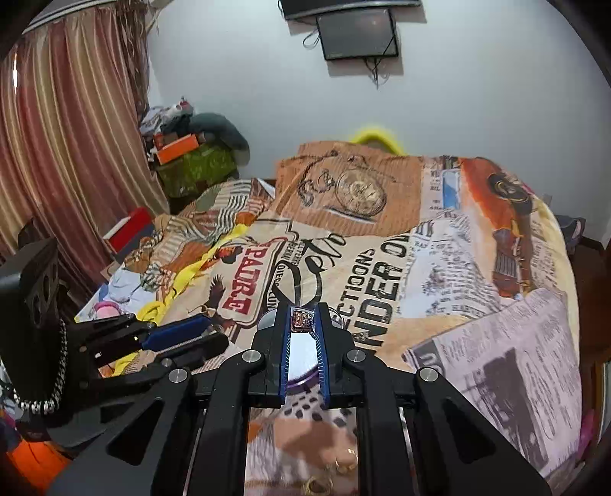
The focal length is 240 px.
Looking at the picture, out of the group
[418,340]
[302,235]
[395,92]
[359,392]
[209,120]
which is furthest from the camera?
[209,120]

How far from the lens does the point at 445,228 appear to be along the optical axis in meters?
0.360

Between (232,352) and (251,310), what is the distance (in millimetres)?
70

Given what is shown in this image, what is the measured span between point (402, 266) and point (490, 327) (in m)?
0.155

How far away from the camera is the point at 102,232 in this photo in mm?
1202

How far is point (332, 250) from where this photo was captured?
40.9 centimetres

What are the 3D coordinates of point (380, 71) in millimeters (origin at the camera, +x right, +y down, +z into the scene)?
(410, -945, 953)

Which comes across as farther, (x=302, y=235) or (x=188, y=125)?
(x=188, y=125)

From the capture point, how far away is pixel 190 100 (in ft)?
4.825

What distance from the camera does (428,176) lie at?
61.6 centimetres

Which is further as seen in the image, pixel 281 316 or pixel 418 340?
pixel 418 340

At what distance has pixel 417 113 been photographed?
1.033m

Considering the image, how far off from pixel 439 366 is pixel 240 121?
175.3 centimetres

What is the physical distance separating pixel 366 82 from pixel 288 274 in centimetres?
122.6

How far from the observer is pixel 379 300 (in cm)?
28.4

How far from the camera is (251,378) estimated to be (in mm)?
70

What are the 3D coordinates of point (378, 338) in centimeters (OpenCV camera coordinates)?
(8.5, 10.4, 25.0)
